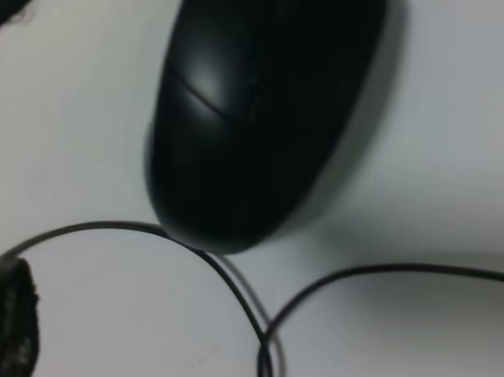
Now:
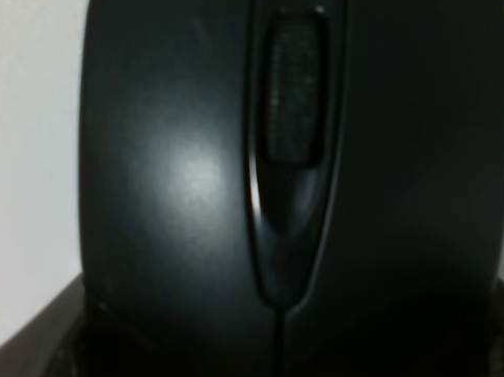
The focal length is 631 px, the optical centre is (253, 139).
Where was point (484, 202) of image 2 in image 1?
[362, 46]
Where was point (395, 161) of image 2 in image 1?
[318, 23]
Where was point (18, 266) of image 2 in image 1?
[123, 119]
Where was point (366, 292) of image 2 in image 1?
[305, 85]
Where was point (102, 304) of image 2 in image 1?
[179, 98]
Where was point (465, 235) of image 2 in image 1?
[353, 61]
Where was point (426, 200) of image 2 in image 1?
[333, 42]
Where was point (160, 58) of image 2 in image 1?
out of view
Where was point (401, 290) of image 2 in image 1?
[322, 85]
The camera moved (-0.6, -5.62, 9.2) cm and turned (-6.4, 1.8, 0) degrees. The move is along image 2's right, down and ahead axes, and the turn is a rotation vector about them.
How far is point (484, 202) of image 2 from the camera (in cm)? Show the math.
In image 1: (362, 46)
Lens distortion: small
Corrected for the turn = (362, 46) rotated by (6.4, -1.8, 0) degrees = (344, -27)
Disparity in y = -27 - 202 = -229 px
Pixels from centre = -27 - 139 = -166 px
Depth = (focal length · move down - pixels from centre · move ahead) / disparity = (631 · (-5.62) - (-166) · 9.2) / (-229) = (-3546.22 - (-1527.2)) / (-229) = -2019.02 / (-229) = 8.8 cm
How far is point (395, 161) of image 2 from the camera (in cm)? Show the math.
In image 1: (318, 23)
Lens distortion: small
Corrected for the turn = (318, 23) rotated by (6.4, -1.8, 0) degrees = (300, -51)
Disparity in y = -51 - 161 = -212 px
Pixels from centre = -51 - 139 = -190 px
Depth = (focal length · move down - pixels from centre · move ahead) / disparity = (631 · (-5.62) - (-190) · 9.2) / (-212) = (-3546.22 - (-1748)) / (-212) = -1798.22 / (-212) = 8.5 cm
